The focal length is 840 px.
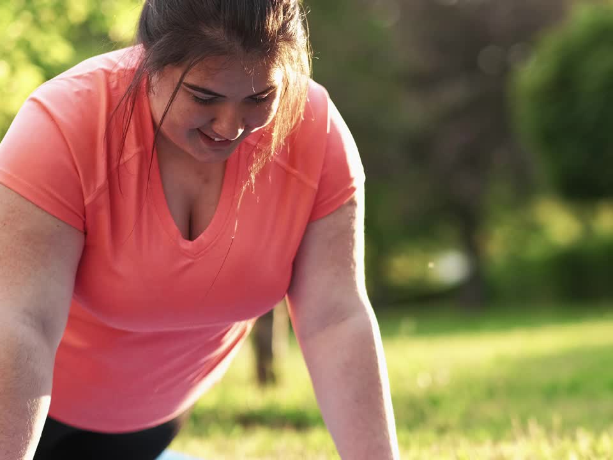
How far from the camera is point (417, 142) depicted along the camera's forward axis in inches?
931

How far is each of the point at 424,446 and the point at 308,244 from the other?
7.59ft

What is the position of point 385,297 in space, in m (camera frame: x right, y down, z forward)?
(2.80, 2.39, 29.86)

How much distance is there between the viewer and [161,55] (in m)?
1.61

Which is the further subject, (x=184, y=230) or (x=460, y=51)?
(x=460, y=51)

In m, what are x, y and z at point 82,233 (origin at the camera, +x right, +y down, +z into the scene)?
(-0.47, 0.01, 1.76)

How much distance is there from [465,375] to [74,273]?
717 cm

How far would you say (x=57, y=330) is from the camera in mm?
1777

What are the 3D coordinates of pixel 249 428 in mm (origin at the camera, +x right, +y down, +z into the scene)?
(-374, 1314, 5587)

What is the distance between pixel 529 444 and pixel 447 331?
12937mm

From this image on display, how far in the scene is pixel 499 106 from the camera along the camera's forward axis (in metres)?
24.0

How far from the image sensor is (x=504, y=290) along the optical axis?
994 inches

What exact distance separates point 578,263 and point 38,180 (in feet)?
72.3

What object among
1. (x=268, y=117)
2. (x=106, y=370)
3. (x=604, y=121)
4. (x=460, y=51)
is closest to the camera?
(x=268, y=117)

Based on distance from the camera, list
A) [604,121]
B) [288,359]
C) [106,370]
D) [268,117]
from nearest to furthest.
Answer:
[268,117]
[106,370]
[288,359]
[604,121]

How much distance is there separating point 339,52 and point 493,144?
509cm

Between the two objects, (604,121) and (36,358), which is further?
(604,121)

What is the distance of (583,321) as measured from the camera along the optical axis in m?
15.1

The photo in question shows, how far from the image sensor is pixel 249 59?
5.24ft

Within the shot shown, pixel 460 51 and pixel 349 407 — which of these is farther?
pixel 460 51

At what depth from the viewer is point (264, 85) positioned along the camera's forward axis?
165 centimetres

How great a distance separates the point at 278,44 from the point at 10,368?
84 centimetres

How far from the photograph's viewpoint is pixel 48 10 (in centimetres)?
645
